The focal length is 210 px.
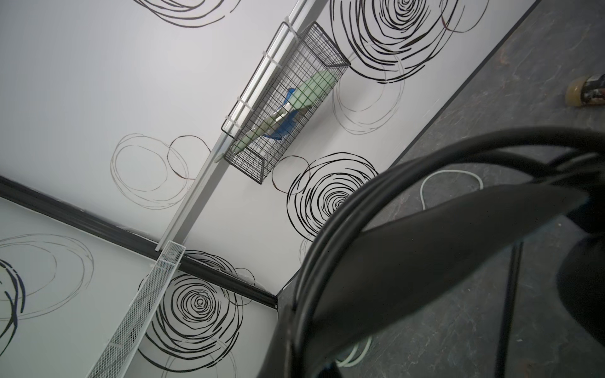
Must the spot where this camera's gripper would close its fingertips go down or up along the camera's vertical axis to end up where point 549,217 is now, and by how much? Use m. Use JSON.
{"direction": "up", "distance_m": 0.045}

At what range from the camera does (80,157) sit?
536 mm

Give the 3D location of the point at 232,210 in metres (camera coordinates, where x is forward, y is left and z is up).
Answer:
(0.665, 0.214, -0.054)

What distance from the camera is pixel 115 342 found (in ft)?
1.371

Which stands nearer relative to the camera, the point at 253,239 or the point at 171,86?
the point at 171,86

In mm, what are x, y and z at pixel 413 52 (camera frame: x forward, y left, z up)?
(528, -284, 328)

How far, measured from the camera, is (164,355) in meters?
0.496

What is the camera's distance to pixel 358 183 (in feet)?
2.182

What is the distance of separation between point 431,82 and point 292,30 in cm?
38.3

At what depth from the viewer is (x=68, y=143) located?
51.8 centimetres

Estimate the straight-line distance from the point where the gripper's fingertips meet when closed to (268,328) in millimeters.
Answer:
738

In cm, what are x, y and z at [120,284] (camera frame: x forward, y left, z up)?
(54.4, 46.5, -22.2)

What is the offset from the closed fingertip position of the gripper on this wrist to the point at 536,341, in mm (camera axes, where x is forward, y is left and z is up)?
(152, -277, -112)

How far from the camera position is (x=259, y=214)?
2.240 ft

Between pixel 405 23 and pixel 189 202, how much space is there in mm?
695

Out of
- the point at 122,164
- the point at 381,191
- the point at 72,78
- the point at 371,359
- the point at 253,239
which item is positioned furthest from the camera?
the point at 253,239

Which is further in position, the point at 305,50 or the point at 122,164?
the point at 122,164

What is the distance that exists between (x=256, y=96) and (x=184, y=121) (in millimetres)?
197

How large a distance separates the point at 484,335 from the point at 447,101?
0.523m

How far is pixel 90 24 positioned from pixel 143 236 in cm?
50.8

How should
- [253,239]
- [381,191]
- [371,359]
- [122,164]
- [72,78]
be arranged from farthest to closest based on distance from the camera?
1. [253,239]
2. [122,164]
3. [72,78]
4. [371,359]
5. [381,191]

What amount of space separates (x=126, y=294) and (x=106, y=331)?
3.31 inches

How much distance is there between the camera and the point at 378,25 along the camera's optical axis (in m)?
0.497

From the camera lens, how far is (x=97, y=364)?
1.237 ft

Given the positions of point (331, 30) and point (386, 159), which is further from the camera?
point (386, 159)

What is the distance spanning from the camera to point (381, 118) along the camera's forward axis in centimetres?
58.9

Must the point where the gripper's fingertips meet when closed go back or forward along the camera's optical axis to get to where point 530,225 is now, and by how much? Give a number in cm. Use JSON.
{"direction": "back", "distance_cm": 3.8}
